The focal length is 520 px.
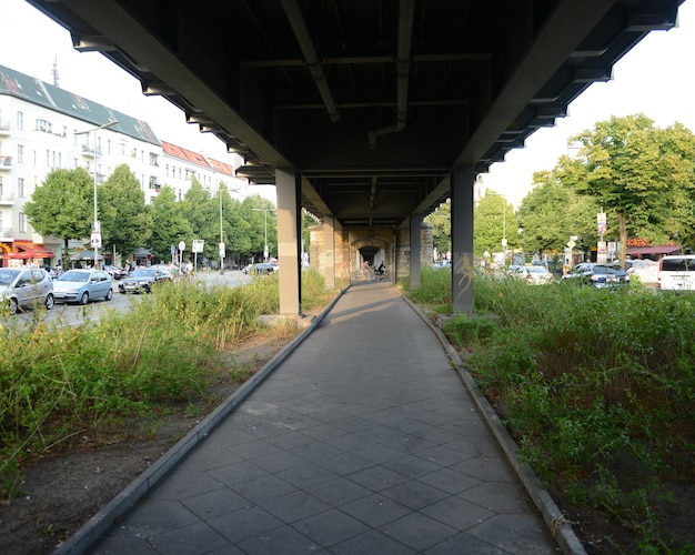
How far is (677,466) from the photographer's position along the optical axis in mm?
3797

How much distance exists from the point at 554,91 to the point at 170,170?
74.2 meters

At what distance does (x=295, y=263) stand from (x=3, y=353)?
883 cm

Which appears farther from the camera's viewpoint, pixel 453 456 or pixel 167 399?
pixel 167 399

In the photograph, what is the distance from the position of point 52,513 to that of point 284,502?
152cm

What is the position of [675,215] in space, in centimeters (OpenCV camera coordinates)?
(2049, -385, 3266)

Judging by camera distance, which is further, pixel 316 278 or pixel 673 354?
pixel 316 278

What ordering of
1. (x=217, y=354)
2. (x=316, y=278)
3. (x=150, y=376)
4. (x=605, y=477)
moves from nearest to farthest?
(x=605, y=477) → (x=150, y=376) → (x=217, y=354) → (x=316, y=278)

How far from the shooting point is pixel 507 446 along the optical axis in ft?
15.2

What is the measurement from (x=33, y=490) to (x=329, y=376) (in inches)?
187

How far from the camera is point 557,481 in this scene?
3.79 m

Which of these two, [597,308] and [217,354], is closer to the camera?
[597,308]

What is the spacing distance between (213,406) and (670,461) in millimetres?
4485

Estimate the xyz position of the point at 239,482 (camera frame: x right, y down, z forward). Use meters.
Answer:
(-0.86, 1.62, 4.14)

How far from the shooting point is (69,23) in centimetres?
559

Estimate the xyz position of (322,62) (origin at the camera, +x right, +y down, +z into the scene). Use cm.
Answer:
(-35, -305, 742)

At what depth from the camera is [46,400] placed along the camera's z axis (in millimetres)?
4871

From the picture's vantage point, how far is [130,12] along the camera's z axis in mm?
4590

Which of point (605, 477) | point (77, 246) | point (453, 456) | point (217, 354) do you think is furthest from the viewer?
point (77, 246)

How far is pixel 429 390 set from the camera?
7.15 m

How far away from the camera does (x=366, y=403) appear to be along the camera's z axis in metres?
6.49

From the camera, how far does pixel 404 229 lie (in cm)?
3569

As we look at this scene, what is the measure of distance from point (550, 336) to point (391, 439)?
250 cm
